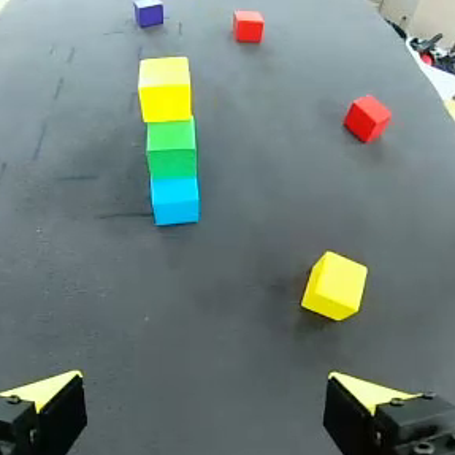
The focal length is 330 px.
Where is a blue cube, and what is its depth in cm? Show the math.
Location: (173, 194)
Edge pixels: (152, 201), (198, 201)
Span in the image = 198 - 152 = 46 px
Actual span ≈ 3.0 cm
Distance from the camera = focal length · actual span / span in the image = 330 · 3.0 / 46 = 21.5 cm
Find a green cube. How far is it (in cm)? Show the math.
Location: (168, 138)
Edge pixels: (148, 150), (195, 147)
Span in the image = √((195 - 148)² + (150 - 147)²) = 47 px
Actual span ≈ 2.8 cm
Distance from the camera = focal length · actual span / span in the image = 330 · 2.8 / 47 = 19.7 cm
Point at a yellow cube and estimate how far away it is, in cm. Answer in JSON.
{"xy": [335, 289], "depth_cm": 19.2}
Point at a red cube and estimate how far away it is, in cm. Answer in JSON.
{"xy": [367, 121], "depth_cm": 25.8}
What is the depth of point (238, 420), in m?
0.188
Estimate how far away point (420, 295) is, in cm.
22.0
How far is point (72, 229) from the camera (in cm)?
23.6
